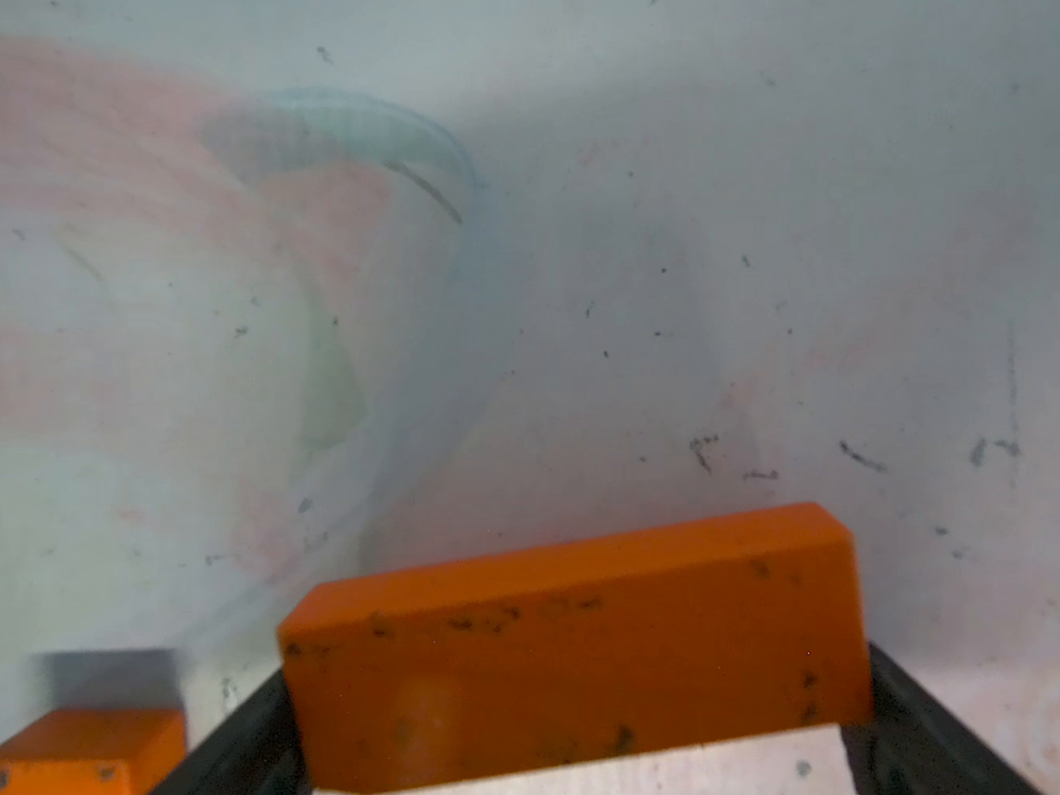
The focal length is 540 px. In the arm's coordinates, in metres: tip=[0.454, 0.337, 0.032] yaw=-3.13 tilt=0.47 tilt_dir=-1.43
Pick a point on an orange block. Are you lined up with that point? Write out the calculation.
Orange block: at (87, 760)
Spot straight below the gripper: (570, 667)
Gap right in the picture ~ -0.088 m
Gap up in the picture ~ -0.018 m
Picture right, in the arm's axes = (cos(yaw), sin(yaw)) = (cos(-3.13), sin(-3.13)) = (-1.000, -0.012)
Picture up, in the arm's axes = (-sin(yaw), cos(yaw)) = (0.012, -1.000)
Move = gap right * picture right + gap up * picture up = -0.088 * (-1.000, -0.012) + (-0.018) * (0.012, -1.000) = (0.088, 0.019) m
Goal = tip + move = (0.454, 0.337) + (0.088, 0.019) = (0.542, 0.356) m
Distance to move = sqrt(0.088**2 + 0.019**2) = 0.090 m
Lined up (within 0.02 m)? 0.090 >= 0.02, so no
